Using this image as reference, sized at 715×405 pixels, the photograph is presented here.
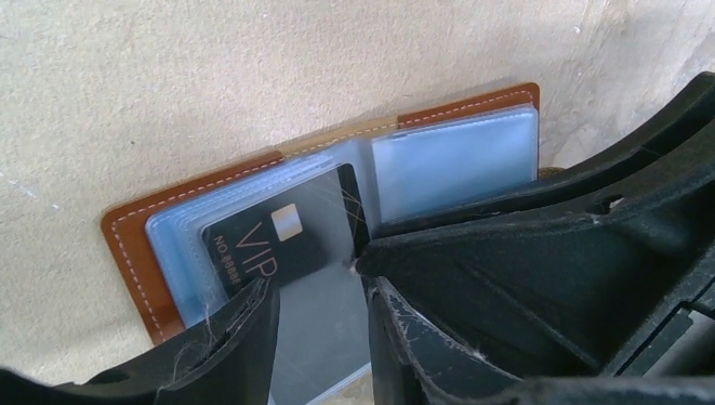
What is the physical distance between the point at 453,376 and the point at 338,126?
0.344 feet

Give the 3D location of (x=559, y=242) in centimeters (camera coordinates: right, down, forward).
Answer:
(5.7, 1.1, 13.1)

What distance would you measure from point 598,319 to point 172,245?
126 mm

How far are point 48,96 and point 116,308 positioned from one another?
0.214ft

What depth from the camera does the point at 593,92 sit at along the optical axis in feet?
0.731

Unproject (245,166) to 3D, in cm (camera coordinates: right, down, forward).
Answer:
(-3.6, -1.1, 14.6)

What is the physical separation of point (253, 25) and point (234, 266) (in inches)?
2.88

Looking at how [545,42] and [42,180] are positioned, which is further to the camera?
[545,42]

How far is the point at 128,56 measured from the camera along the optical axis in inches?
4.80

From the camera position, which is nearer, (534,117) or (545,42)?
(534,117)

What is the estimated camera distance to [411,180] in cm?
16.8

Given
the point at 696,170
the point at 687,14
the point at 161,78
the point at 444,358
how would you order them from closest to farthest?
the point at 444,358
the point at 696,170
the point at 161,78
the point at 687,14

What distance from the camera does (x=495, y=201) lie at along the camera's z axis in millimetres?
158

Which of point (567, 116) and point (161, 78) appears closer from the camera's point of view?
point (161, 78)

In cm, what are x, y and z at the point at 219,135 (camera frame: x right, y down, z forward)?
(-4.2, -2.0, 14.1)

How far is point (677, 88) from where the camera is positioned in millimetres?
258

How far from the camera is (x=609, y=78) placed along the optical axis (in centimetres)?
22.5

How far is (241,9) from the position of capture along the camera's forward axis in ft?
0.435

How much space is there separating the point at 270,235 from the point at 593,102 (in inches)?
6.70

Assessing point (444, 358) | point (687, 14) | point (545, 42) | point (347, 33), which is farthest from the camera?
point (687, 14)

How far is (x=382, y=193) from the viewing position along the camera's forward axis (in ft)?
0.549

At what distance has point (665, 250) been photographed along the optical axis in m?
0.116

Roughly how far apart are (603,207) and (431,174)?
2.39 inches
